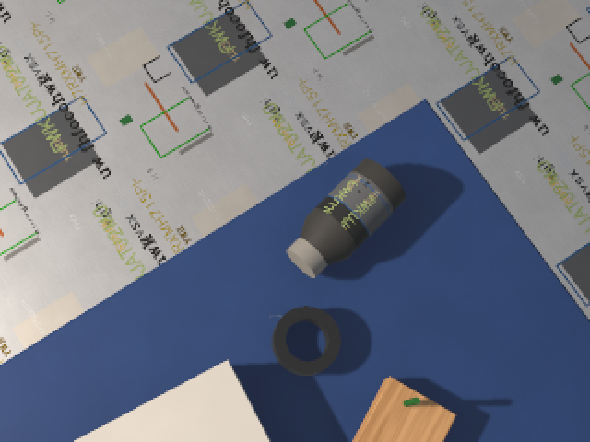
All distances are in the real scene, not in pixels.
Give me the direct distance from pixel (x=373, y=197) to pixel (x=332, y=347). Approximately 11 centimeters
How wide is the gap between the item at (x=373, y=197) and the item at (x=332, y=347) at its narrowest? Approximately 2 centimeters
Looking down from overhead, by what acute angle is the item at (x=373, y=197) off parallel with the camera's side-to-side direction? Approximately 46°
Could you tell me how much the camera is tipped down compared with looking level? Approximately 76°
